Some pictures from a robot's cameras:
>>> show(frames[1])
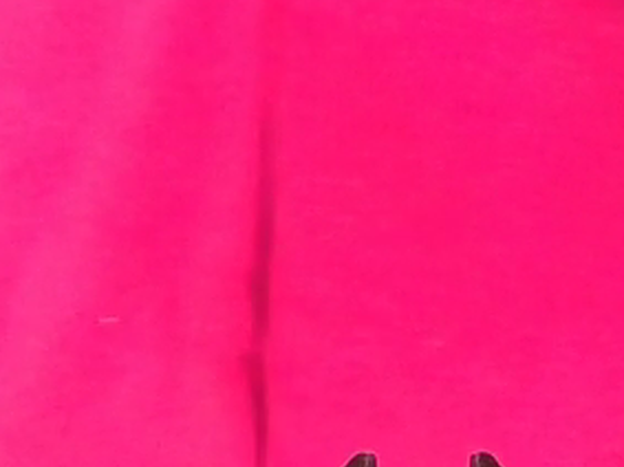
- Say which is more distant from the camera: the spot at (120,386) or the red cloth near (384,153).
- the spot at (120,386)
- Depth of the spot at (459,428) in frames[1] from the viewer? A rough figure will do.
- 8 in
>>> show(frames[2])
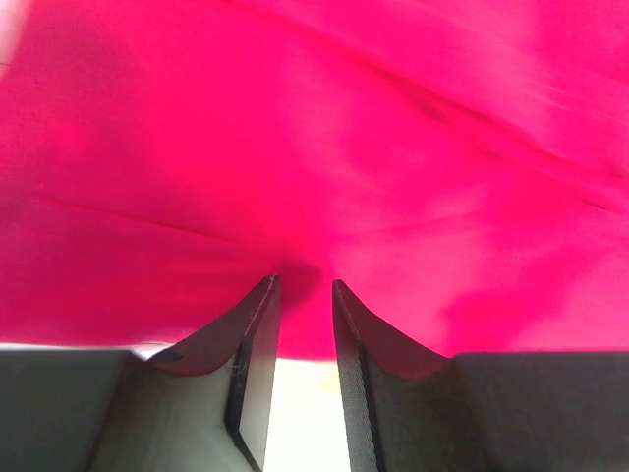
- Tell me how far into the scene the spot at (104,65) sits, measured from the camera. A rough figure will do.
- 5 in
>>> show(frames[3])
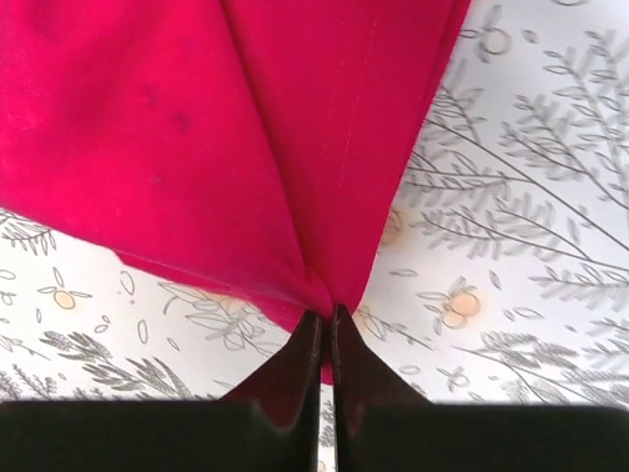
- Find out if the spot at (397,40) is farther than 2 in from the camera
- yes
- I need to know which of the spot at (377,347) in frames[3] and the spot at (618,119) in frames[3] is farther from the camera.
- the spot at (377,347) in frames[3]
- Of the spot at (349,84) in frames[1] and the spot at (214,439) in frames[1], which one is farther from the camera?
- the spot at (214,439) in frames[1]
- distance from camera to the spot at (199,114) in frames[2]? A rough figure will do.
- 5 in
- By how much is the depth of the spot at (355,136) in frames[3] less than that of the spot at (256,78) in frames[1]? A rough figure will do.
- 2 in
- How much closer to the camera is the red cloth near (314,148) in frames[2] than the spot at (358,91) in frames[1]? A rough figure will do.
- 2 in
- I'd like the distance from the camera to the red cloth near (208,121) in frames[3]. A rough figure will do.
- 6 in
